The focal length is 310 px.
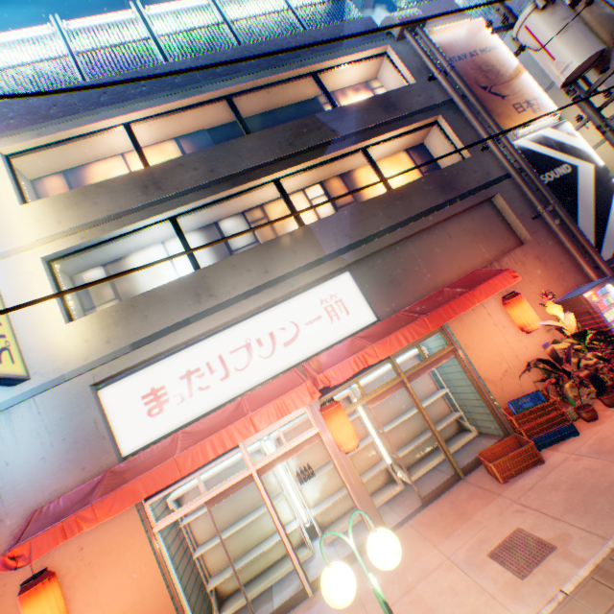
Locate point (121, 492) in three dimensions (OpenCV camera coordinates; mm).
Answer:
(-2898, 2898, 4793)

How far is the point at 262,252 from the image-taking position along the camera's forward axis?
730 centimetres

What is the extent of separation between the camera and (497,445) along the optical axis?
6457mm

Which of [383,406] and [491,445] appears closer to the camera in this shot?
[491,445]

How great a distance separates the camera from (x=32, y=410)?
576cm

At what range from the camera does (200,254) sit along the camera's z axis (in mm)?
8164

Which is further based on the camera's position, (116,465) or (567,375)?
(567,375)

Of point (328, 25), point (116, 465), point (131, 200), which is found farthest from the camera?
point (328, 25)

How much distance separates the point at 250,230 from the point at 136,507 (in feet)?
18.5

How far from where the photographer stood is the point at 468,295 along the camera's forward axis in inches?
261

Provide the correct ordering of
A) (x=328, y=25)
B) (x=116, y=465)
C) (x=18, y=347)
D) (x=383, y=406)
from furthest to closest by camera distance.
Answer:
(x=328, y=25)
(x=383, y=406)
(x=18, y=347)
(x=116, y=465)

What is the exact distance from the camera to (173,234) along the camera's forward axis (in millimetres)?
8102

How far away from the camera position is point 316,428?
21.4 feet

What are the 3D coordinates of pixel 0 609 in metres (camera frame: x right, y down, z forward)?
(-4.93, 4.86, 4.93)

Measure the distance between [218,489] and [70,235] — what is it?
6.25 metres

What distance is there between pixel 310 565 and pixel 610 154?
16661 millimetres

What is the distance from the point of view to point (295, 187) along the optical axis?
9.00m

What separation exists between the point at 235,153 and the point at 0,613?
9.90 meters

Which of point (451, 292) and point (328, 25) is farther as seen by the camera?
point (328, 25)

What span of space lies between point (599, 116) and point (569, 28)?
75.5 inches

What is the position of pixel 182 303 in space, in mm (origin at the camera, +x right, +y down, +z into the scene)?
(-2713, -73, 6703)

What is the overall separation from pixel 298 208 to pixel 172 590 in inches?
350
